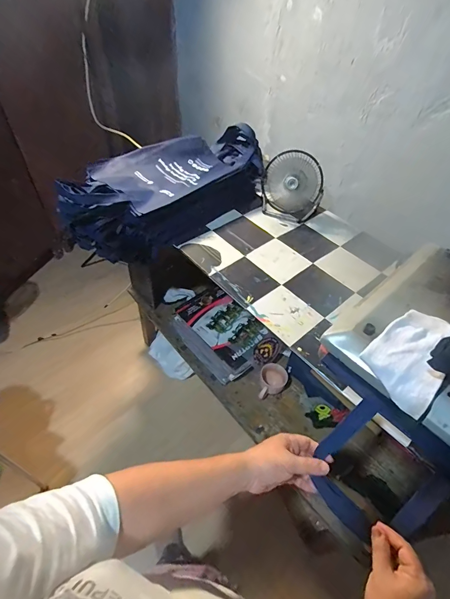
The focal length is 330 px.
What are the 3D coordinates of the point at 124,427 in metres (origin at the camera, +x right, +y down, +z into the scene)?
(-0.434, 0.555, 1.426)

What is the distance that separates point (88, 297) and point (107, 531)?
5.322 feet

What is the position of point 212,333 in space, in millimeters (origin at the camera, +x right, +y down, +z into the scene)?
(-43, 121, 1183)

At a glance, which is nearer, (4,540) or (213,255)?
(4,540)

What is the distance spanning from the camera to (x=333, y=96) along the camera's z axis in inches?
40.04

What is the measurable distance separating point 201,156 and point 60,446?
3.995 feet

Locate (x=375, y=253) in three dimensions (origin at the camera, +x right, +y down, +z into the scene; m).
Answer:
(0.443, -0.137, 0.971)

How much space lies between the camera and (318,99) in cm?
105.3

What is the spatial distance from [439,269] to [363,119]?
23.70 inches

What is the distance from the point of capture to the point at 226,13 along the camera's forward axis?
122.7 centimetres

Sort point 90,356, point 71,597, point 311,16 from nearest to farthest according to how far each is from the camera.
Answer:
1. point 71,597
2. point 311,16
3. point 90,356

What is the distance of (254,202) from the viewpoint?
46.22 inches

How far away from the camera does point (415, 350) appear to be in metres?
0.474

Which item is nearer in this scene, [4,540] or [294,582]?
[4,540]

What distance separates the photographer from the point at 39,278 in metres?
1.890

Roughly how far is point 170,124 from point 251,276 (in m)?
1.255

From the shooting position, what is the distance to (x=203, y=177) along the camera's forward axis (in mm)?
1059

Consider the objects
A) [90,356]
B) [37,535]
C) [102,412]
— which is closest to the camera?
[37,535]

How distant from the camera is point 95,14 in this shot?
1.117 meters

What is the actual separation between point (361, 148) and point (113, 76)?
1027 millimetres

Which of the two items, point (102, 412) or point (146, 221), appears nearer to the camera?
point (146, 221)

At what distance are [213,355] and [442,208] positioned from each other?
814 mm

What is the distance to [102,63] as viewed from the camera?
4.157ft
